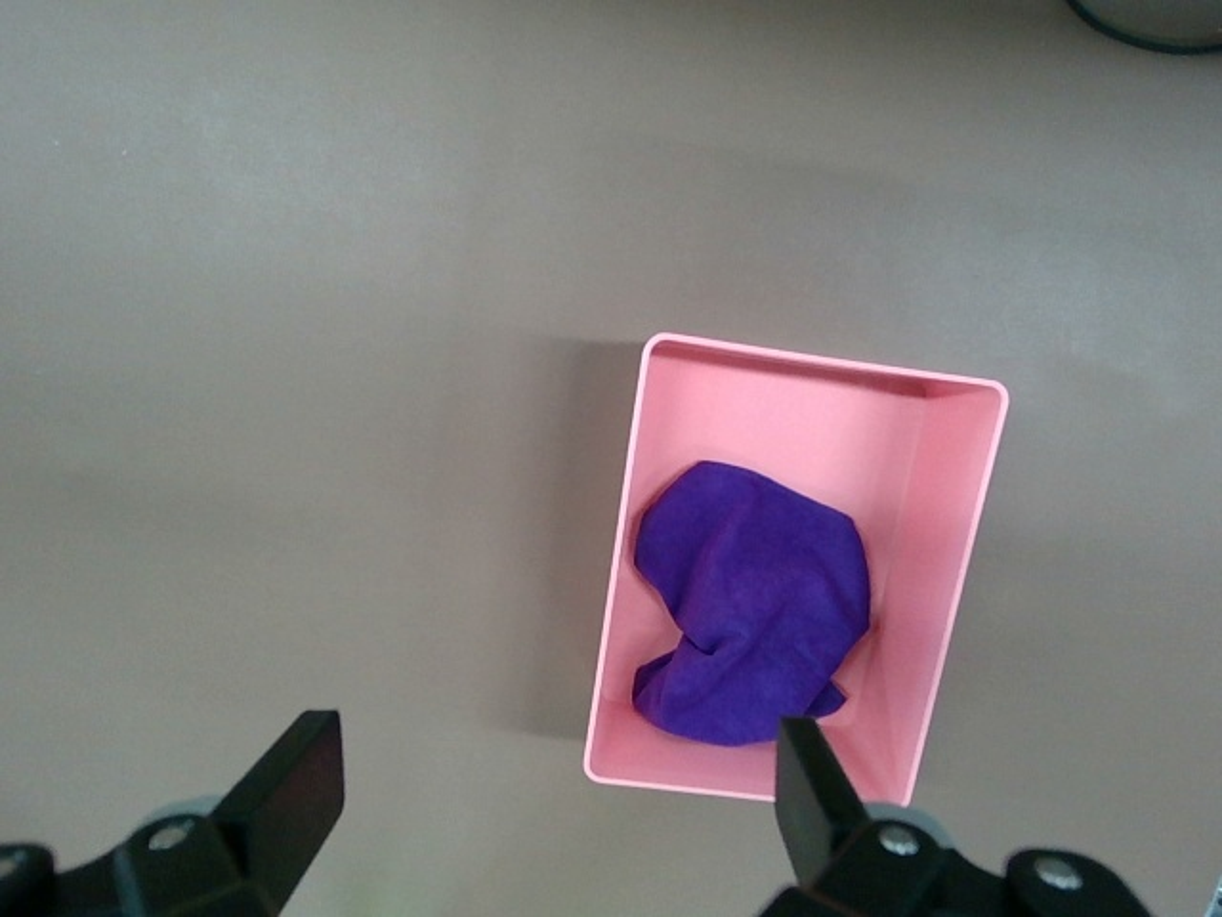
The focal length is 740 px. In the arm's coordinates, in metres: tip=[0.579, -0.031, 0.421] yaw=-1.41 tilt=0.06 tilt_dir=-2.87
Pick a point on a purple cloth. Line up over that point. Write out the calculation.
Purple cloth: at (753, 564)
Where the gripper would land: (593, 445)
Gap right in the picture ≈ 0.123 m
Gap up in the picture ≈ -0.090 m
Picture right, in the arm's axes = (cos(yaw), sin(yaw)) = (cos(-1.41), sin(-1.41)) = (0.160, -0.987)
Picture up, in the arm's axes = (-sin(yaw), cos(yaw)) = (0.987, 0.160)
Move = gap right × picture right + gap up × picture up = 0.123 × (0.160, -0.987) + (-0.090) × (0.987, 0.160) = (-0.069, -0.136) m
New position = tip + move = (0.579, -0.031) + (-0.069, -0.136) = (0.510, -0.167) m
Length of the move = √((-0.069)² + (-0.136)²) = 0.153 m
Already lined up (within 0.02 m)? 0.153 ≥ 0.02, so no
